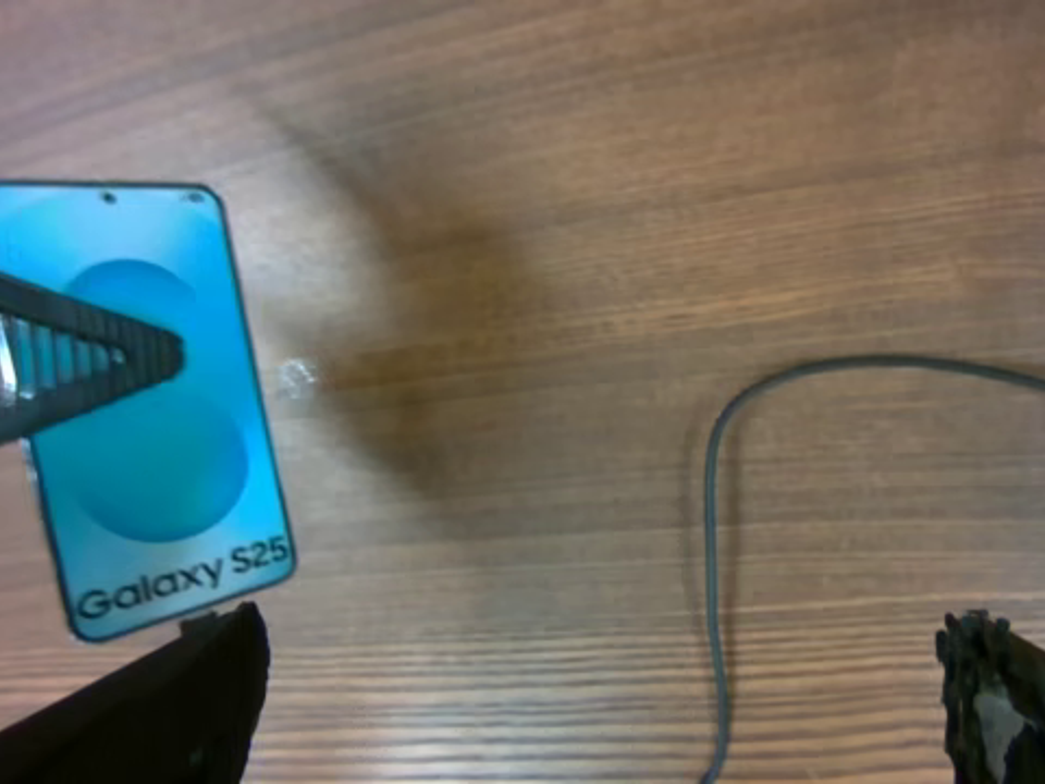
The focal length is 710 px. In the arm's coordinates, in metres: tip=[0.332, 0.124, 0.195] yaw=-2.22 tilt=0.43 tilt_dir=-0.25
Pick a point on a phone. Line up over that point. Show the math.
Phone: pixel (162, 497)
Going straight down, the gripper lands at: (694, 455)
Gap right in the picture ≈ -0.170 m
Gap up in the picture ≈ -0.007 m
Picture right, in the arm's axes = (cos(yaw), sin(yaw)) = (cos(-2.22), sin(-2.22)) = (-0.605, -0.797)
Picture up, in the arm's axes = (-sin(yaw), cos(yaw)) = (0.797, -0.605)
Move = gap right × picture right + gap up × picture up = -0.170 × (-0.605, -0.797) + (-0.007) × (0.797, -0.605) = (0.097, 0.140) m
Goal = tip + move = (0.332, 0.124) + (0.097, 0.140) = (0.429, 0.264) m
Length of the move = √(0.097² + 0.140²) = 0.170 m
Lined up before the move (within 0.02 m)? 0.170 ≥ 0.02, so no
